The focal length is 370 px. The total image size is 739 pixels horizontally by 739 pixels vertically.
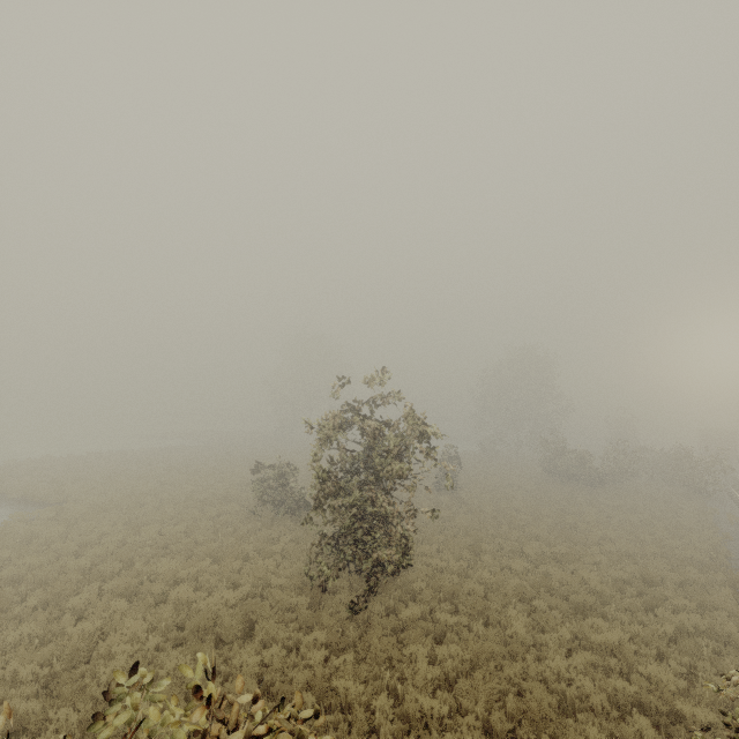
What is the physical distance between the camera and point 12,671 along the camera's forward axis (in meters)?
7.51

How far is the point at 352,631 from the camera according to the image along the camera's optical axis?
31.6 ft

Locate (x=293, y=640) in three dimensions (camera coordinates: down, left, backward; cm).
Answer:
(674, 188, -920)

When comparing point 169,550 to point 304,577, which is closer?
point 304,577

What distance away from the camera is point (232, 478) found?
1075 inches

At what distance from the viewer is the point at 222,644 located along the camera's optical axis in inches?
365

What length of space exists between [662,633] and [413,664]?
6737 millimetres

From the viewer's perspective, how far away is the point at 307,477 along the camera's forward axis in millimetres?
28703

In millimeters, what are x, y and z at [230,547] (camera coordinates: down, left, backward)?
(7012, 5469, -14523)

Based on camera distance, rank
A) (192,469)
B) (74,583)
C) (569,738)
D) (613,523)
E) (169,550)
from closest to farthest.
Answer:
(569,738) → (74,583) → (169,550) → (613,523) → (192,469)

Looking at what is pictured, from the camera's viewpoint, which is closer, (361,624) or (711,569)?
(361,624)

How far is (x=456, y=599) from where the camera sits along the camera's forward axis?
37.7 ft

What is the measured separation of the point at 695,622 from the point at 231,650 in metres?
12.8

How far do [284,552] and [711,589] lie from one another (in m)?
15.4

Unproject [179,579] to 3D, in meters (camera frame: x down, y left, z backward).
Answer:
(6.74, 6.11, -11.89)

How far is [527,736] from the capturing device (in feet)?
21.1

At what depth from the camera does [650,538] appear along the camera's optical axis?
17.9 meters

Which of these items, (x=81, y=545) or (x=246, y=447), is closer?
(x=81, y=545)

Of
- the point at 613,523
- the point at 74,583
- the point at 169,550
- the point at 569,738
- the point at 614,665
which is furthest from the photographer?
the point at 613,523

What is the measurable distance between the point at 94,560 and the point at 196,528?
13.0 ft

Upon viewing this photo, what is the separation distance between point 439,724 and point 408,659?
1400mm
